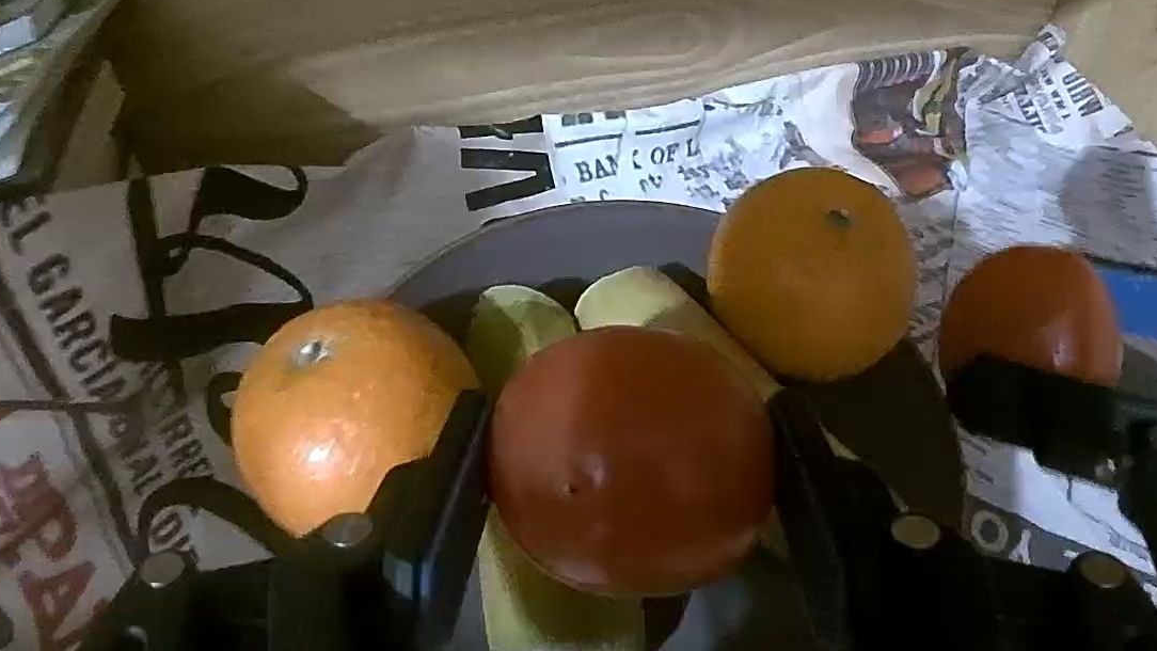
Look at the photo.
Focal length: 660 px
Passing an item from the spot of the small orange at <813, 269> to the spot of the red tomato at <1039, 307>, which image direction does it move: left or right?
Right.
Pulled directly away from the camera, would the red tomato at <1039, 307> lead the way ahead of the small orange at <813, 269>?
No.
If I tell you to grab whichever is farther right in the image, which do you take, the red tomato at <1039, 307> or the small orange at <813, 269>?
The red tomato.
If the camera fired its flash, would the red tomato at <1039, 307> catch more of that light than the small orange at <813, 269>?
Yes.
